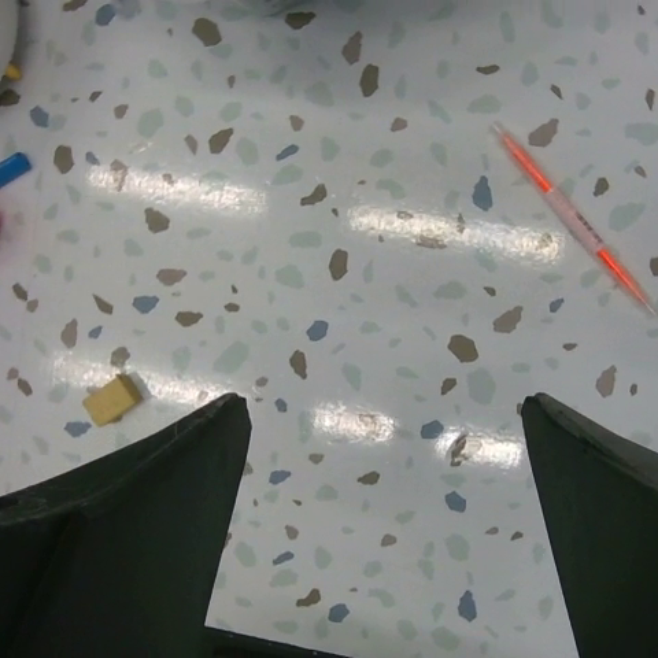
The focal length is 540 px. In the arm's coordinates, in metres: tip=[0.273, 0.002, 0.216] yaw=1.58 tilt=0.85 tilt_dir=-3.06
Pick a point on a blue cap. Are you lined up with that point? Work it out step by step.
Blue cap: pixel (17, 165)
Where the gripper would land if lowered vertically: (414, 355)
Gap right in the picture ≈ -0.267 m
Gap up in the picture ≈ 0.128 m
Picture right, in the arm's axes = (cos(yaw), sin(yaw)) = (cos(1.58), sin(1.58)) = (-0.009, 1.000)
Picture up, in the arm's axes = (-sin(yaw), cos(yaw)) = (-1.000, -0.009)
Move = gap right * picture right + gap up * picture up = -0.267 * (-0.009, 1.000) + 0.128 * (-1.000, -0.009) = (-0.126, -0.268) m
New position = tip + move = (0.273, 0.002) + (-0.126, -0.268) = (0.147, -0.266) m
Length of the move = sqrt((-0.126)^2 + (-0.268)^2) = 0.296 m
Lined up (within 0.02 m)? 0.296 >= 0.02, so no
